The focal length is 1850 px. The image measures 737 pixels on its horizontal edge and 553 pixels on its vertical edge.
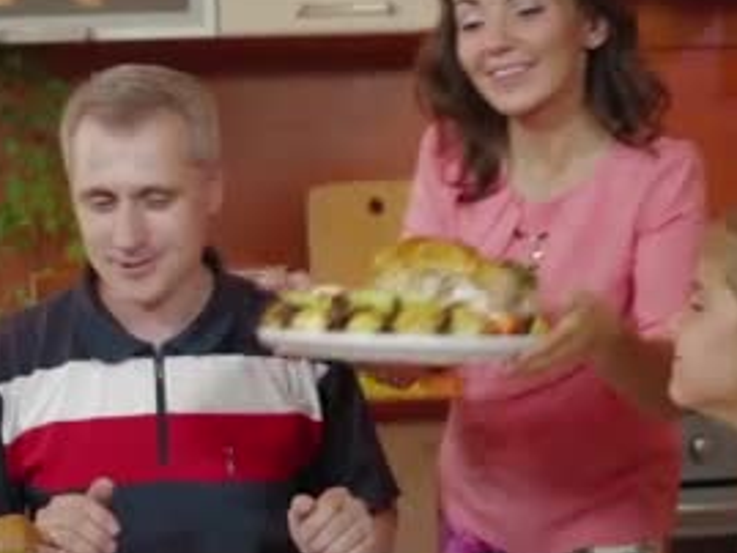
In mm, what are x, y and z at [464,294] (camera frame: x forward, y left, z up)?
(1717, -89, -17)

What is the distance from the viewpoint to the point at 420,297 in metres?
1.72

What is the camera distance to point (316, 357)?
1673mm

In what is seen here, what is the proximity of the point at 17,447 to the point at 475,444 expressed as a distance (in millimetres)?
487

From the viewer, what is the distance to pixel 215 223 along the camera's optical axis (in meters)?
3.43

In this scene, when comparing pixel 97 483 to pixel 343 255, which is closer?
pixel 97 483

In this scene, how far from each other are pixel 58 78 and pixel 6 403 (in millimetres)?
1604

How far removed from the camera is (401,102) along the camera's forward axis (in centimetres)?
345

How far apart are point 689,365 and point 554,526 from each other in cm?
43

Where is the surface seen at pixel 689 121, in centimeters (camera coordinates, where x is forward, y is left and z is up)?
(349, -60, 29)

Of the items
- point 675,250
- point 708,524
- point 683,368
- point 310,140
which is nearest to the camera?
point 683,368

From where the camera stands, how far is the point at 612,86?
6.58 feet

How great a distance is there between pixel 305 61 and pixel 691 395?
6.49ft

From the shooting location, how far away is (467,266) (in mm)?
1741

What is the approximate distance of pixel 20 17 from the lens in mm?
3098

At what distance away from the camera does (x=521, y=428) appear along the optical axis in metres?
1.96

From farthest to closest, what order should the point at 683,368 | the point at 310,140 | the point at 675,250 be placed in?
the point at 310,140
the point at 675,250
the point at 683,368

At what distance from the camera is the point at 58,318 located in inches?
73.9

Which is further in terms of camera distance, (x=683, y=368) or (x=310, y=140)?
(x=310, y=140)

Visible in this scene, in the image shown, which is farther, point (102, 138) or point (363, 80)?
point (363, 80)

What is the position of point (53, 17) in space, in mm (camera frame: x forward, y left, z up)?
(3101, 529, 435)

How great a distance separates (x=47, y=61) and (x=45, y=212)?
0.94 ft

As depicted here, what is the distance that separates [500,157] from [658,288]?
0.83ft
